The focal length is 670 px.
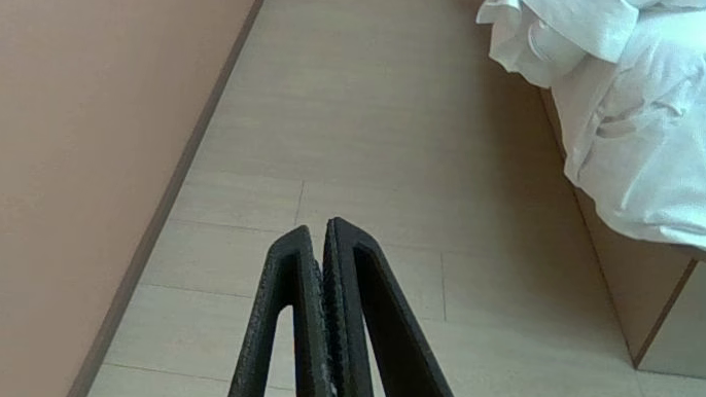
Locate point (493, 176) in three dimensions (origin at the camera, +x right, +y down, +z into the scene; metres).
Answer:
(0.310, -0.045, 1.591)

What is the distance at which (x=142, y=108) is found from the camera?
1.138 m

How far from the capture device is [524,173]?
1.619 metres

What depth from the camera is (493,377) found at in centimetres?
110.0

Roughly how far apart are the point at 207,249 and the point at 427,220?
46.2cm

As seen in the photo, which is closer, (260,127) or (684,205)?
(684,205)

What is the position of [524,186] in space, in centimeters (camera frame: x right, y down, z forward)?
(37.4, -2.1, 157.0)

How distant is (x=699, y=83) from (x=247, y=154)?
963mm

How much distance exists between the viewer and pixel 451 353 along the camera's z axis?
3.703ft

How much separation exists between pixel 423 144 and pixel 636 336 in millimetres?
705

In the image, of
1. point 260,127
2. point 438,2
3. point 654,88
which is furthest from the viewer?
point 438,2

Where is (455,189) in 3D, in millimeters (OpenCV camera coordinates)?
(219, -15, 1536)

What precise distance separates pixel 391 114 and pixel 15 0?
1.186 metres

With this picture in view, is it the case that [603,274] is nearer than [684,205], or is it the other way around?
[684,205]

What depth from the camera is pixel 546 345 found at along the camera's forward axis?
1.171 meters

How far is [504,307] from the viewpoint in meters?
1.237

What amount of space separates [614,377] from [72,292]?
0.863 meters

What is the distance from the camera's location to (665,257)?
1.093m

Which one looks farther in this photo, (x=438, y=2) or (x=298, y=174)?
(x=438, y=2)

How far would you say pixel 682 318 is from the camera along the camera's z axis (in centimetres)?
106.9

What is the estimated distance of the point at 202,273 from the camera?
1.226 meters

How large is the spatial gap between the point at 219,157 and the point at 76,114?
0.682m

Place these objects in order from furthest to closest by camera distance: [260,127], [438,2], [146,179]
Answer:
1. [438,2]
2. [260,127]
3. [146,179]
